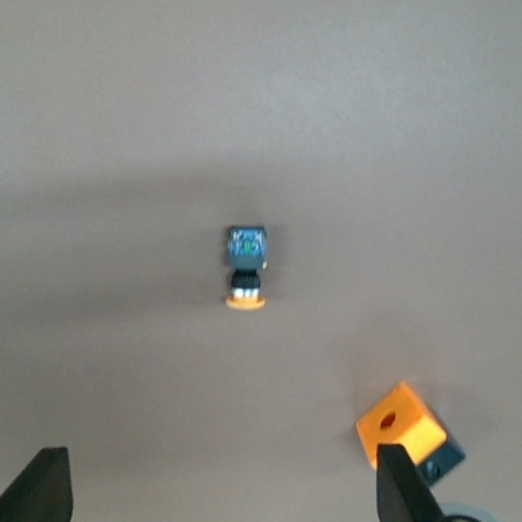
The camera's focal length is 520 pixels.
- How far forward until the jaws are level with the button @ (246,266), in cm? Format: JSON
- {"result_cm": 34.4}
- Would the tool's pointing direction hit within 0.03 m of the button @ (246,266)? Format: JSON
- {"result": true}
